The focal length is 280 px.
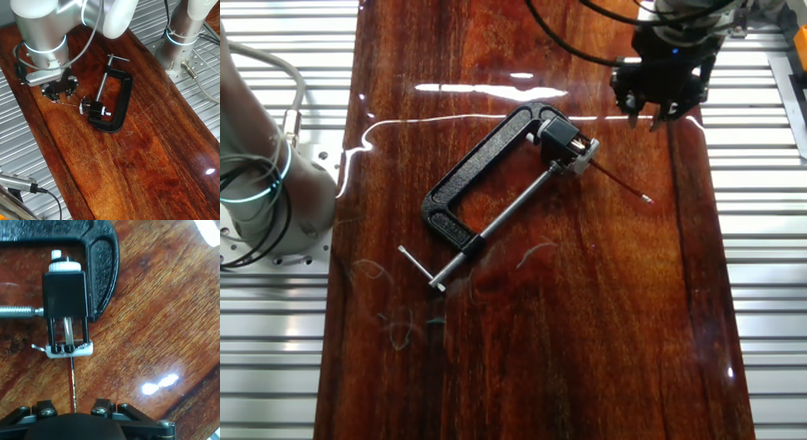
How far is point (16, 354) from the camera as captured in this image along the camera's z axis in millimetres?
327

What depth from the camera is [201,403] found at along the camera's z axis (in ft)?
1.180

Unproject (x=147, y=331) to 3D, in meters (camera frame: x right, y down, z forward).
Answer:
(0.046, 0.002, 0.348)

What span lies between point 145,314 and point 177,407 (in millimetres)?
121

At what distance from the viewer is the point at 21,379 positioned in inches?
12.94

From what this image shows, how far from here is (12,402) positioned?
0.327 m

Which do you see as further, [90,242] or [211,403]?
[211,403]

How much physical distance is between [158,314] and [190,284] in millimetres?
55

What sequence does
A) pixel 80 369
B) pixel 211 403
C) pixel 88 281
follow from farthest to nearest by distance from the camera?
pixel 211 403
pixel 80 369
pixel 88 281

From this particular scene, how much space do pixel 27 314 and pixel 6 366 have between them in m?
0.072

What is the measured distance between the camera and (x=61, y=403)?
33.6cm

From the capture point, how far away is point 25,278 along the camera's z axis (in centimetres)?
32.6

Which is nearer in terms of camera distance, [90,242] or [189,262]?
[90,242]

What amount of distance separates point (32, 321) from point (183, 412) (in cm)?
21.9

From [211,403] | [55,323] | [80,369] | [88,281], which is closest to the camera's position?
[55,323]

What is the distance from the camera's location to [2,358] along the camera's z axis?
32.5cm

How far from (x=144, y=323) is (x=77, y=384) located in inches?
4.39

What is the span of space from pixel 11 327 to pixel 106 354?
12.1 centimetres

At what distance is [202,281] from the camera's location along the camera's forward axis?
356mm

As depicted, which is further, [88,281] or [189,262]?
[189,262]

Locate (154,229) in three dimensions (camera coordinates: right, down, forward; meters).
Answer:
(0.054, -0.123, 0.347)

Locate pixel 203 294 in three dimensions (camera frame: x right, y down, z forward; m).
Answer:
(0.114, -0.043, 0.356)

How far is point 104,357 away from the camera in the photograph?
34.3cm
